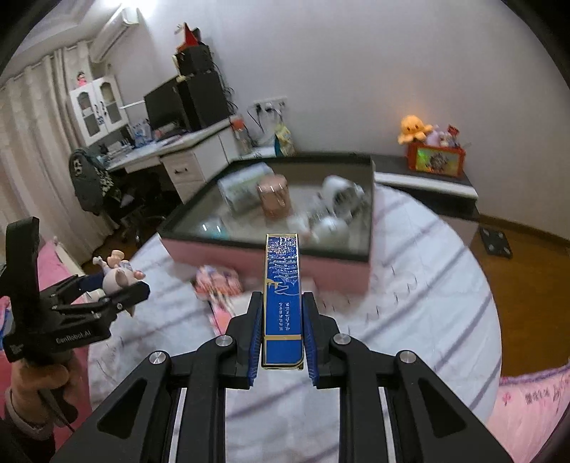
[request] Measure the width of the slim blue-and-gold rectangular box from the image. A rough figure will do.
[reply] I'd estimate 2 centimetres.
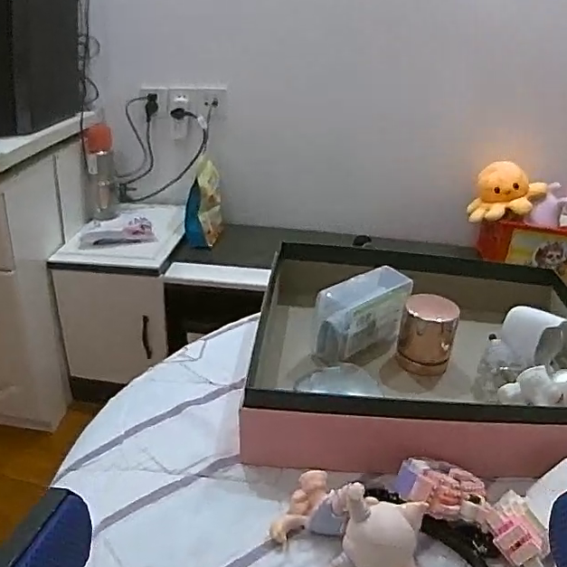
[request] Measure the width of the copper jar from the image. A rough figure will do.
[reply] I'd estimate 4 centimetres.
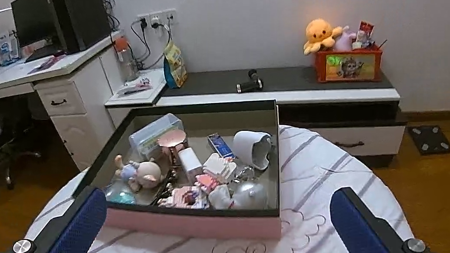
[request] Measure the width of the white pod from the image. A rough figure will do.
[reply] I'd estimate 6 centimetres.
